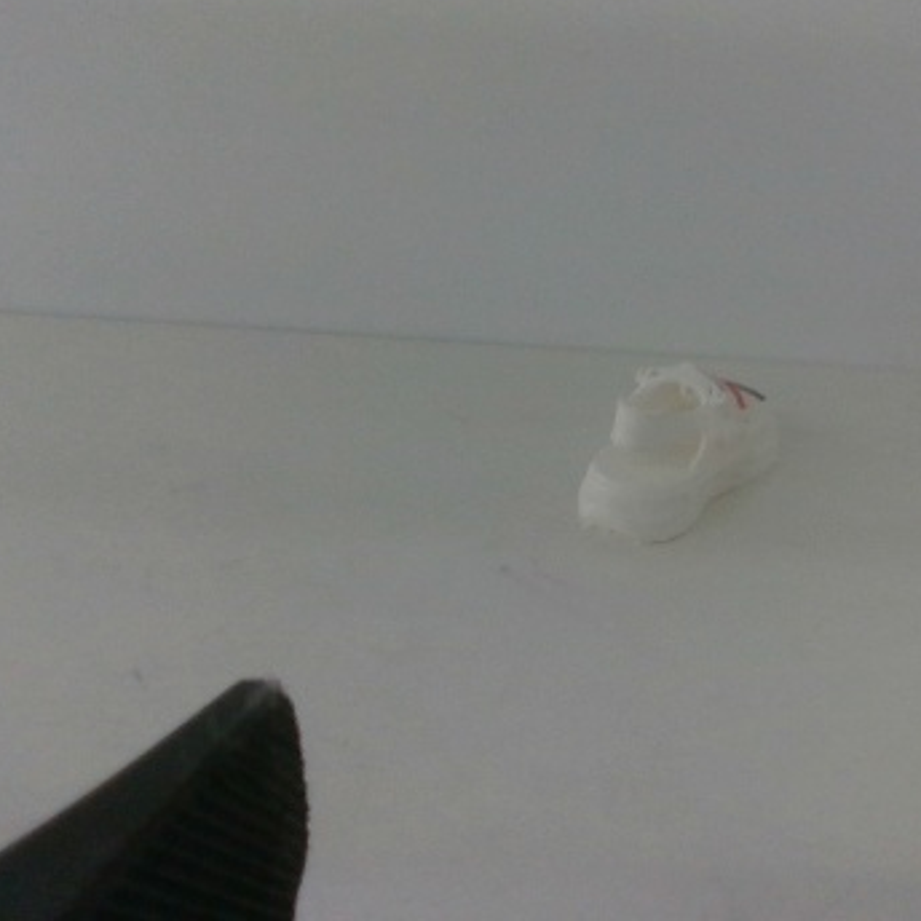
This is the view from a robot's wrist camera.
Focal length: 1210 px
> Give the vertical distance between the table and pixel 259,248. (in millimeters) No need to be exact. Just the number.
45
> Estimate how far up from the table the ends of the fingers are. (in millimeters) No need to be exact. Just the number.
163
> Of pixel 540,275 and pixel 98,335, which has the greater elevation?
pixel 540,275
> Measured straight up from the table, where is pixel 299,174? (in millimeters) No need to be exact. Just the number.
84
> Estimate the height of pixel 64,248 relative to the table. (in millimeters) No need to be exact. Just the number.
38
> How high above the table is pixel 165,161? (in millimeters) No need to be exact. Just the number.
86
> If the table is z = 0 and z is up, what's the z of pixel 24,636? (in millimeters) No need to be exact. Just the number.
0
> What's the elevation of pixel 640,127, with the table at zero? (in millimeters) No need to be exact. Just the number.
117
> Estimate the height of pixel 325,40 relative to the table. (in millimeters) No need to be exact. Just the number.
149
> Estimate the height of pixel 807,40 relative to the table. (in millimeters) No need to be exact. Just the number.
163
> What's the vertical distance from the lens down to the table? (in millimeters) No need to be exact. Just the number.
245
